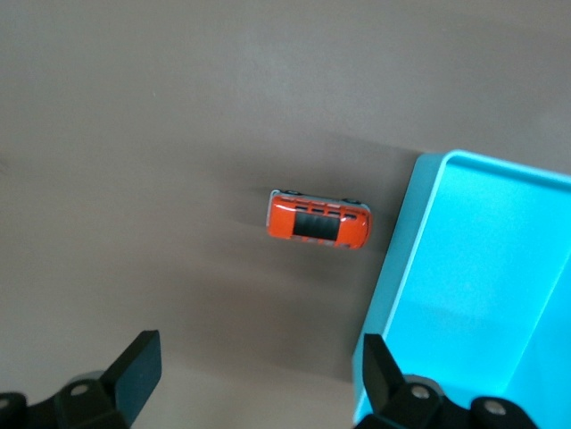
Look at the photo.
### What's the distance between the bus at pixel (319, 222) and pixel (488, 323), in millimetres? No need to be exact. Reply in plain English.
A straight line from the bus at pixel (319, 222) to pixel (488, 323) would be 281 millimeters long.

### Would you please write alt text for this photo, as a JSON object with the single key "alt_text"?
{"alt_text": "A small orange toy vehicle on a plain greyish surface beside a bright blue plastic container, with two black gripper fingers at the bottom edge."}

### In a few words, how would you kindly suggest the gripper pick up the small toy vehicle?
Grip gently across its narrow sides

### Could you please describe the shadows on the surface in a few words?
Soft, blurry-edged shadows

